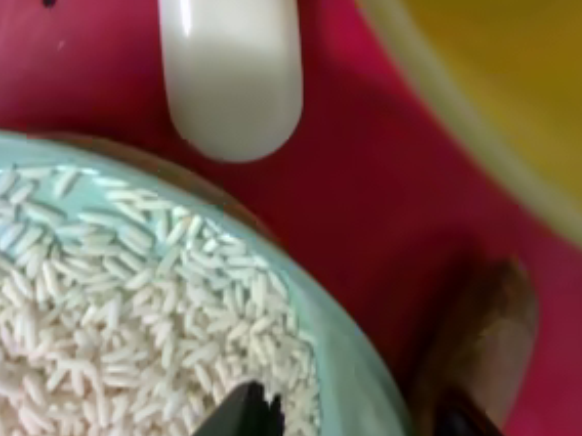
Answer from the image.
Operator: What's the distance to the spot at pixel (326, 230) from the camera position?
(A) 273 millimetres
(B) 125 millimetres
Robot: B
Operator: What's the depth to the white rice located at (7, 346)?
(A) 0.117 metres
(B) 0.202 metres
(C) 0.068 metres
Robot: A
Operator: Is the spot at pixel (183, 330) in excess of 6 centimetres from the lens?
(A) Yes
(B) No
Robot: A
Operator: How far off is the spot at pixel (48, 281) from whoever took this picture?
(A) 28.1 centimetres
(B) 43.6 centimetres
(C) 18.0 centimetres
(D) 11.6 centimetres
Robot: D
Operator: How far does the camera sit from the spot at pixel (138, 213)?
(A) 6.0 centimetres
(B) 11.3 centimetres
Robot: B
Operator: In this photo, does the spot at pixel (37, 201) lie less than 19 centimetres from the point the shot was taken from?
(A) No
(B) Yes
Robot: B
